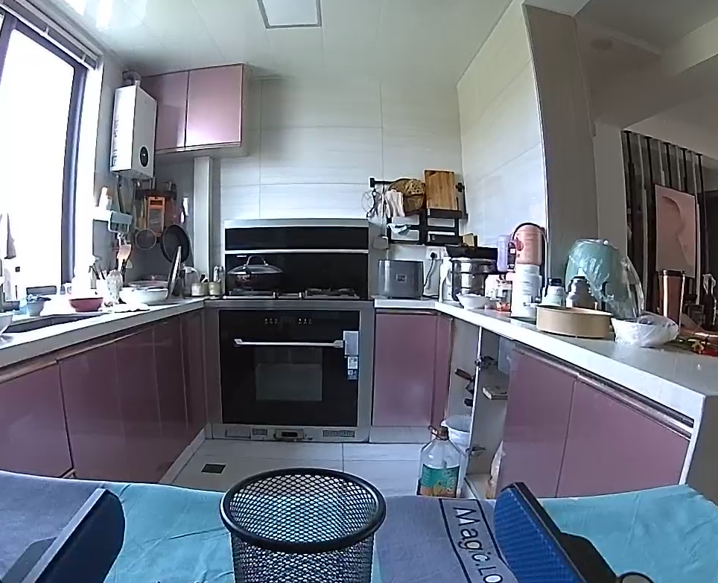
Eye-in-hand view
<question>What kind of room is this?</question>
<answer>It is a kitchen with counters along both sides.</answer>
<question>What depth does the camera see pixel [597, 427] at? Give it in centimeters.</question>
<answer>Approx. 81 cm.</answer>
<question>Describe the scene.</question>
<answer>A black mesh cup stands on a blue and grey cloth in the foreground, between two gripper fingers. Behind it is a kitchen with pinkish-purple cabinets, pale counters and a built-in stove at the back. Bowls, bottles and other kitchen items crowd the counters, and a large window lets in light on the left.</answer>
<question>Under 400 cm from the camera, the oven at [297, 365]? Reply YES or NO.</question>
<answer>YES.</answer>
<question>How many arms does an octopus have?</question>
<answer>An octopus has eight arms.</answer>
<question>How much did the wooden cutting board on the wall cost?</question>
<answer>I can't tell what the cutting board cost from a photo.</answer>
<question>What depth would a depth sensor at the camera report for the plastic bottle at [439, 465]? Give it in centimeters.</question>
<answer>Approx. 172 cm.</answer>
